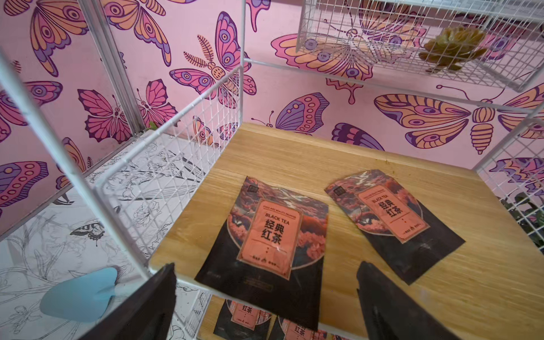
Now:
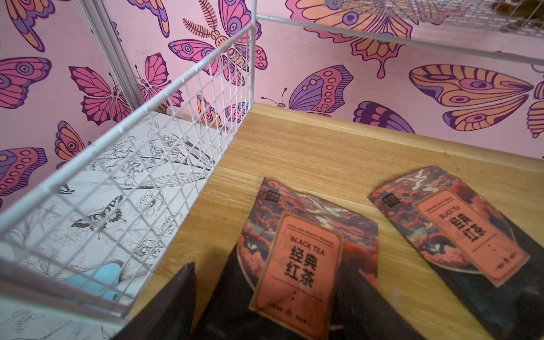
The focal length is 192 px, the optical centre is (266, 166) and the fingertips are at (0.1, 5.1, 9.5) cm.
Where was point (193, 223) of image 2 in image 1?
[194, 206]
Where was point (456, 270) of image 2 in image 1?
[377, 234]
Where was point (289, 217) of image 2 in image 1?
[264, 201]
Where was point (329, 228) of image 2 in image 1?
[293, 207]
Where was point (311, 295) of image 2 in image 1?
[279, 249]
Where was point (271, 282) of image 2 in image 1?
[251, 242]
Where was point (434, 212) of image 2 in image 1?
[369, 198]
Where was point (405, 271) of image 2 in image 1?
[345, 236]
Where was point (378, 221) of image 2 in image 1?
[330, 205]
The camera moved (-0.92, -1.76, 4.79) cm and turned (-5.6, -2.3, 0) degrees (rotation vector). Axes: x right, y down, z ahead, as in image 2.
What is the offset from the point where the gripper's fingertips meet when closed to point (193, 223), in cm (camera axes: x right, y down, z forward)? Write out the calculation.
Match in image 1: (194, 206)
Lens distortion: small
Corrected for the turn = (194, 206) rotated by (5.6, 2.3, 0) degrees = (204, 186)
Parallax in y = 186 - 223 = -37 px
Pixels from centre = 186 - 166 = 20 px
Depth = (focal length * move down - pixels from centre * move ahead) / parallax = (192 * (-1.76) - 20 * 4.79) / (-37) = (-337.92 - 95.8) / (-37) = -433.72 / (-37) = 11.7 cm
Right of the camera: about -4.5 cm
Down from the camera: about 3.2 cm
Offset = (right, down, depth) - fingertips = (-4.5, 3.2, 11.7) - (0.1, 5.1, 9.5) = (-4.6, -1.9, 2.2) cm
If I closed now, would that point be between the fingertips? no
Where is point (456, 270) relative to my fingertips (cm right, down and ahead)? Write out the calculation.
Match in image 1: (377, 234)
Lens distortion: small
Corrected for the turn = (377, 234) rotated by (5.6, 2.3, 0) degrees = (384, 215)
Parallax in x = 384 - 456 = -72 px
Pixels from centre = 384 - 266 = 118 px
Depth = (focal length * move right - pixels from centre * move ahead) / parallax = (192 * (-0.92) - 118 * 4.79) / (-72) = (-176.64 - 565.22) / (-72) = -741.86 / (-72) = 10.3 cm
Right of the camera: about 10.2 cm
Down from the camera: about 5.2 cm
Offset = (right, down, depth) - fingertips = (10.2, 5.2, 10.3) - (0.1, 5.1, 9.5) = (10.1, 0.1, 0.8) cm
If I closed now, would that point be between the fingertips? no
